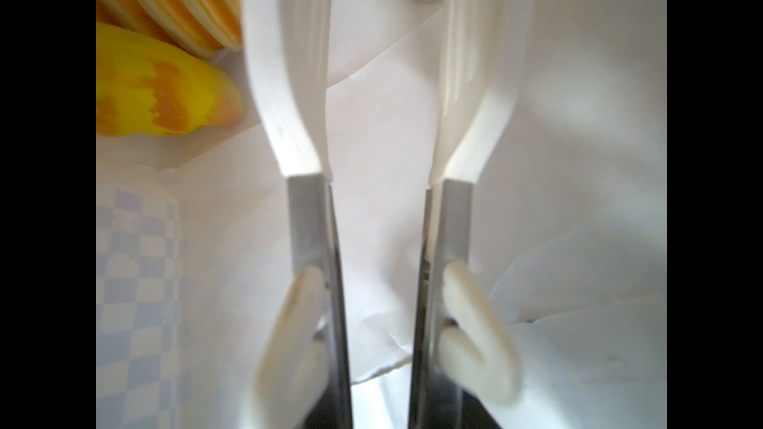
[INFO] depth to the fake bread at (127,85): 6 inches
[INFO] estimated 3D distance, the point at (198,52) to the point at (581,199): 11 inches
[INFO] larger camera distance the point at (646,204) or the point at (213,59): the point at (213,59)
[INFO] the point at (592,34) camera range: 5 inches
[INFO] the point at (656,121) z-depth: 4 inches
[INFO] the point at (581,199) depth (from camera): 5 inches
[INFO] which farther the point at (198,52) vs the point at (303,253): the point at (198,52)
